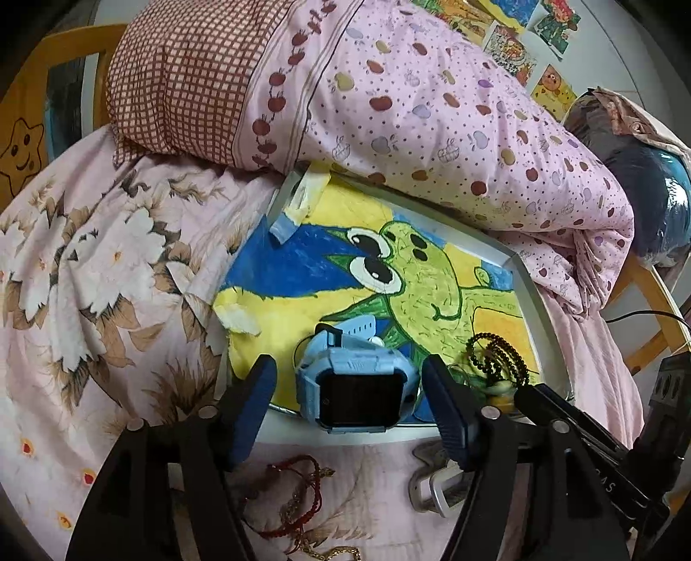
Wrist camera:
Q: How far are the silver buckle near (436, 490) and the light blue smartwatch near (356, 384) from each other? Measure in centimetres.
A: Best guess: 9.5 centimetres.
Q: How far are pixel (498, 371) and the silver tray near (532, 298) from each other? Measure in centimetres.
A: Best guess: 15.7 centimetres.
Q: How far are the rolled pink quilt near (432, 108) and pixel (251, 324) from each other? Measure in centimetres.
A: Best guess: 24.8 centimetres.
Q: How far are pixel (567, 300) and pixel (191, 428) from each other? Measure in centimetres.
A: Best guess: 54.2 centimetres.
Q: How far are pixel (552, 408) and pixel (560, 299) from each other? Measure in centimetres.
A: Best guess: 37.4 centimetres.
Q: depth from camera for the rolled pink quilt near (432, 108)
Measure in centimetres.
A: It's 20.4 centimetres away.
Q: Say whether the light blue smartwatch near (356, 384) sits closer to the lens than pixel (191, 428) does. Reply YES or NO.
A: NO
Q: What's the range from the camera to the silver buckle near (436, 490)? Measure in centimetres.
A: Roughly 11.8 centimetres from the viewpoint.
